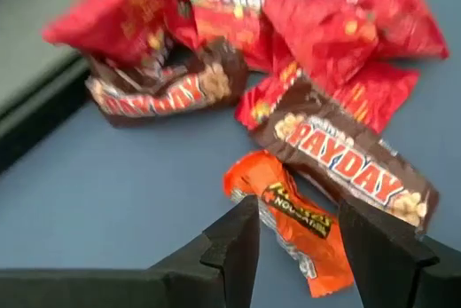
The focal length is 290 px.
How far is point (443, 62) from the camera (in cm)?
17.0
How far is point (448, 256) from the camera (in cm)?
6.1
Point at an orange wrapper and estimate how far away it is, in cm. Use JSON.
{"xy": [290, 221], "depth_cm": 11.9}
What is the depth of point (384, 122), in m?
0.155
